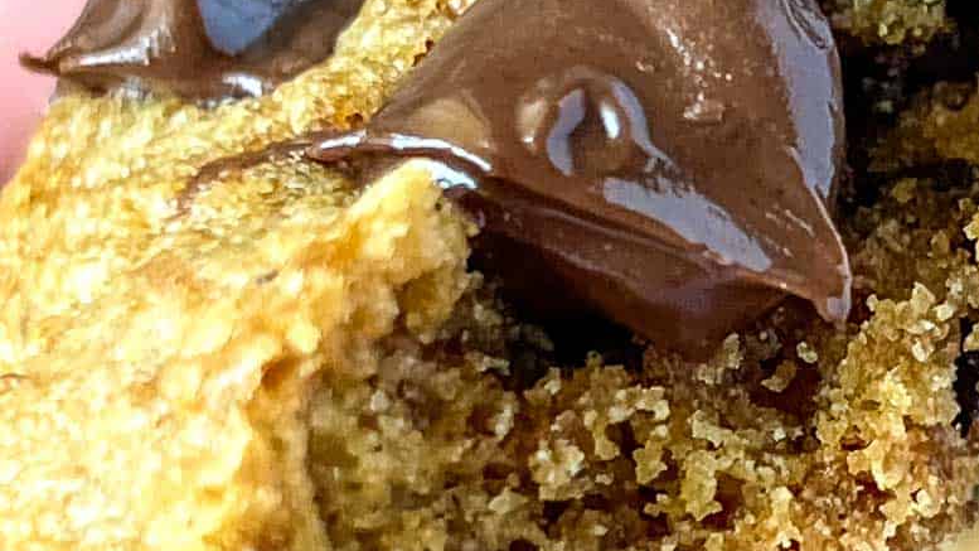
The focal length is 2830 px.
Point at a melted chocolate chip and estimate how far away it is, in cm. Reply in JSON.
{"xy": [635, 133], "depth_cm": 7.2}
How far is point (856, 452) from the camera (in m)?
0.075
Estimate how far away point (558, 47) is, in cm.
7.2
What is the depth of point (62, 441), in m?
0.074
